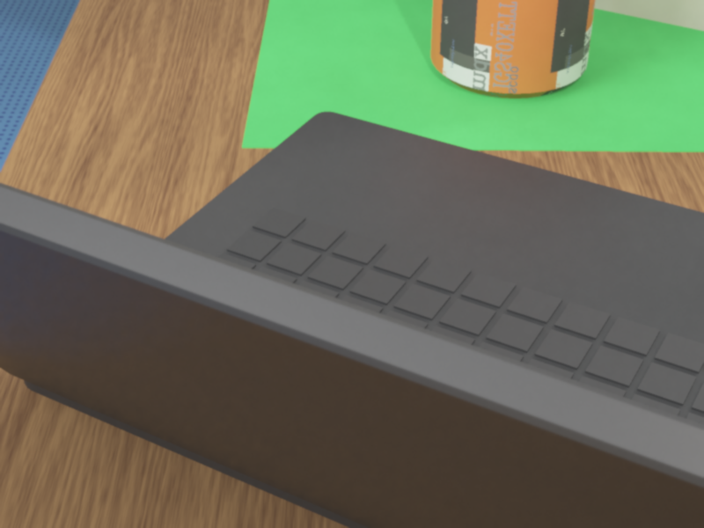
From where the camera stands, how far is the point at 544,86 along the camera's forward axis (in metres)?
0.599

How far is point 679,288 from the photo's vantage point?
1.498 ft

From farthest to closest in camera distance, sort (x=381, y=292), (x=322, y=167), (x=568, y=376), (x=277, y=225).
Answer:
1. (x=322, y=167)
2. (x=277, y=225)
3. (x=381, y=292)
4. (x=568, y=376)

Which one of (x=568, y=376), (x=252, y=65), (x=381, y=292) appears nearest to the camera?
(x=568, y=376)

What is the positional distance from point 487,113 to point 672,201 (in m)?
0.110

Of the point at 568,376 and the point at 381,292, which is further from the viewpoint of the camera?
the point at 381,292

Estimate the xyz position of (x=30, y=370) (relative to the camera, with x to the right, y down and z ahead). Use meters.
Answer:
(-0.104, 0.034, 0.381)

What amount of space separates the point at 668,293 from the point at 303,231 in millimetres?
147

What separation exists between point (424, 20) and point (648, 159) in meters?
0.184

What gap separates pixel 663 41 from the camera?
0.661 metres

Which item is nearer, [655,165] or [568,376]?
[568,376]

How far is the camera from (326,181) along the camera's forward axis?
0.520 m

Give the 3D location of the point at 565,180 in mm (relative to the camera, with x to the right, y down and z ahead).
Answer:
(94, -37, 520)

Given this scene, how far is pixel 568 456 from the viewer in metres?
0.170

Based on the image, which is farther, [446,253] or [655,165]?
[655,165]

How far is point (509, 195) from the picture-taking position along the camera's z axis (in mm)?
510

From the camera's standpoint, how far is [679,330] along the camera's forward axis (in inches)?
17.15

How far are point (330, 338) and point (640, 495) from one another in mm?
50

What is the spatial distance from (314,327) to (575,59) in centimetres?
45.7

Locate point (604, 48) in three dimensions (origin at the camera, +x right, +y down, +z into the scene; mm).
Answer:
(139, -119, 654)

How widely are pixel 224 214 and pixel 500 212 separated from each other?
116 millimetres

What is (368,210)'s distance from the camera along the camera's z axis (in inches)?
19.72

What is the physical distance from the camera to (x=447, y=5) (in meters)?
0.593
